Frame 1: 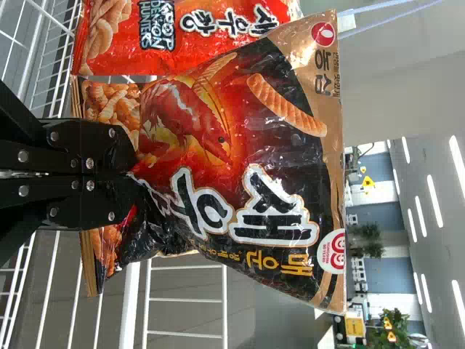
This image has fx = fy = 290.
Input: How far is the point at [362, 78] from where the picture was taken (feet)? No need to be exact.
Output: 4
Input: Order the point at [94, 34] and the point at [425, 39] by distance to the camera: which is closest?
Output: point at [94, 34]
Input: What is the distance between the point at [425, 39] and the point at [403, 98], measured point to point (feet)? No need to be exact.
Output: 1
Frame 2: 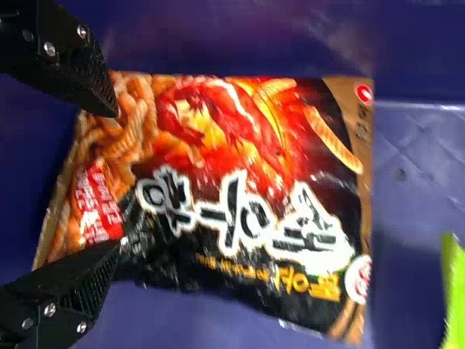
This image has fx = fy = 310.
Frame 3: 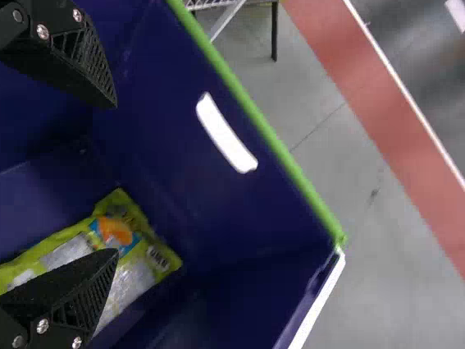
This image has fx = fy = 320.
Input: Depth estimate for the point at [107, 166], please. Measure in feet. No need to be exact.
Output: 2
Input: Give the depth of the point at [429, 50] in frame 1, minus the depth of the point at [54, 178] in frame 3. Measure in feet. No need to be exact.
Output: 2
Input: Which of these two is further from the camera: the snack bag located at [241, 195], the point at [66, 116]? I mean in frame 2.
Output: point at [66, 116]
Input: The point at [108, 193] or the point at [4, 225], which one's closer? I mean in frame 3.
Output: point at [4, 225]
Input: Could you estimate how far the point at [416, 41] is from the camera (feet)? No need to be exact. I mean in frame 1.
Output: 4
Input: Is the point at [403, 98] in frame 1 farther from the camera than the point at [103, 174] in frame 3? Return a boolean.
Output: true
